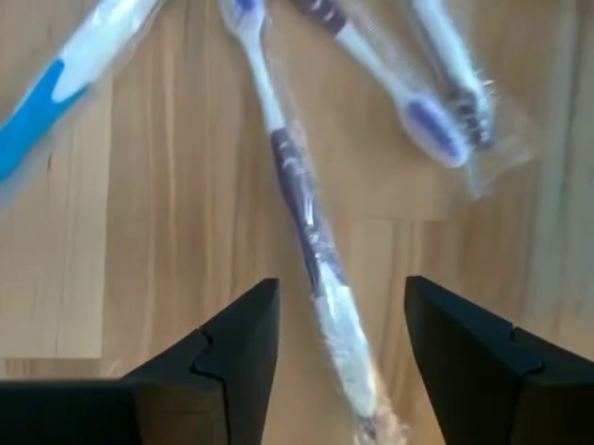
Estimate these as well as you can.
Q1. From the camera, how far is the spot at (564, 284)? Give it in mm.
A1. 160

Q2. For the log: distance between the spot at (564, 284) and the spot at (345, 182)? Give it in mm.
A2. 101

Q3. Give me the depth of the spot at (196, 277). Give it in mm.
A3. 145

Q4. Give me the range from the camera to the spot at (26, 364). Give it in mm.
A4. 141

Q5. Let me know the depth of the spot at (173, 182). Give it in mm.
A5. 143

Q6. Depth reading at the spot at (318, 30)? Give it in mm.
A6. 146

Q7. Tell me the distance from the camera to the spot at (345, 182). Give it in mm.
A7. 149

